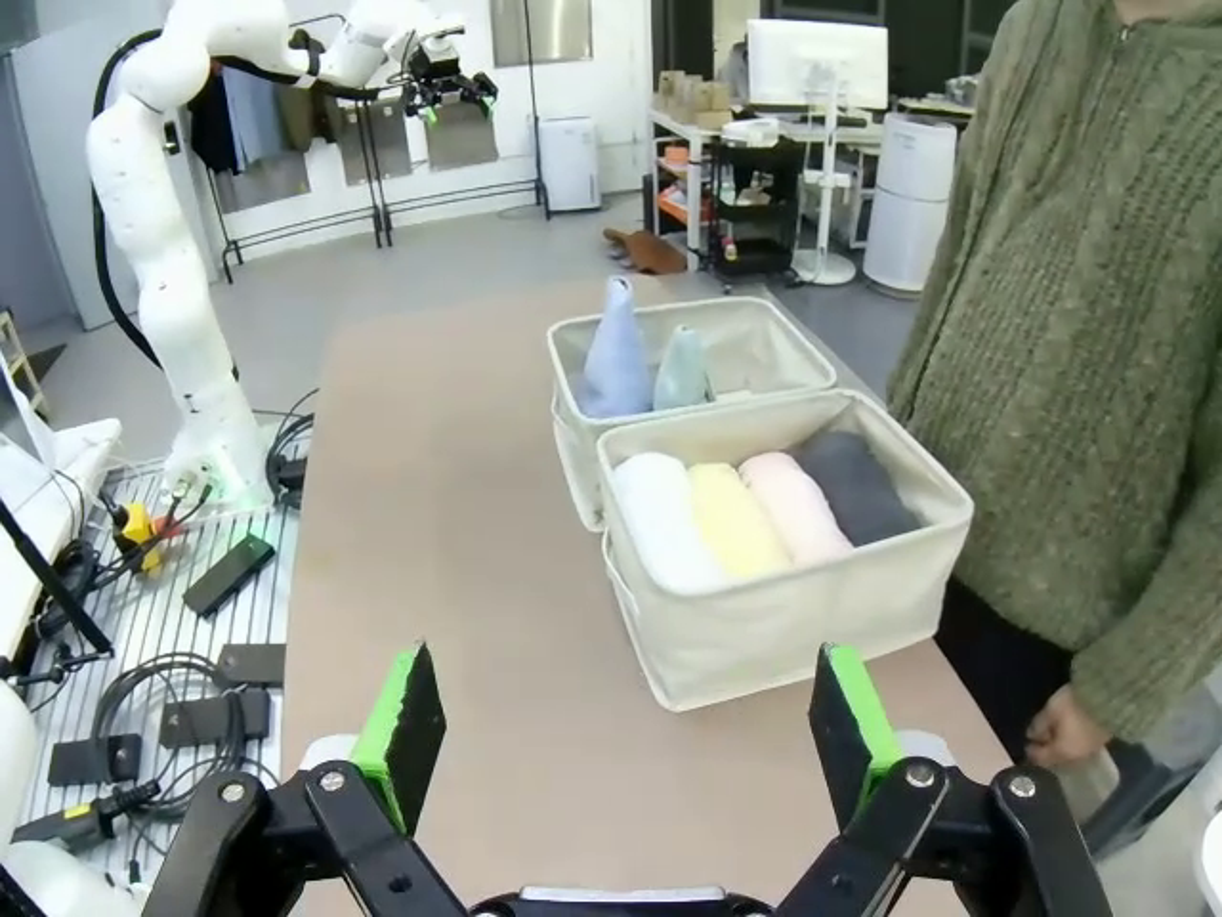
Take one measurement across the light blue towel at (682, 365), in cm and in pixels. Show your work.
Real span ≈ 7.9 cm
Opposite edges: (682, 327), (682, 407)
Apparent span = 407 − 327 = 80 px
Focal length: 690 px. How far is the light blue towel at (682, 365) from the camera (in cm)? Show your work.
Distance from the camera = focal length × real span ÷ apparent span = 690 × 7.9 ÷ 80 = 68.1 cm
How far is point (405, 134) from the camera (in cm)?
383.5
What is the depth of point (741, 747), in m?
0.525
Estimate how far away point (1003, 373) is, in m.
0.530
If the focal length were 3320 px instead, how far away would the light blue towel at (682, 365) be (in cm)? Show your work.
Distance from the camera = focal length × real span ÷ apparent span = 3320 × 7.9 ÷ 80 = 327.9 cm
